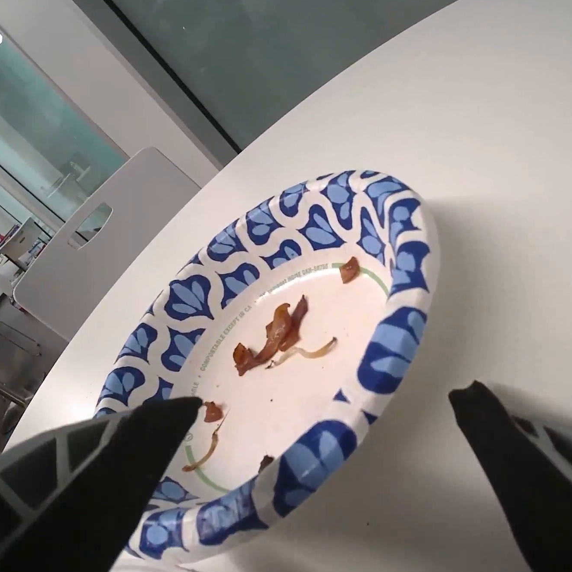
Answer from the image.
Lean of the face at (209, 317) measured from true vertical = 26°
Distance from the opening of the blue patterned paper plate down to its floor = 4.2 centimeters
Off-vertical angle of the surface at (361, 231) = 23°
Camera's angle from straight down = 61°
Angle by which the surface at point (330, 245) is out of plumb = 22°
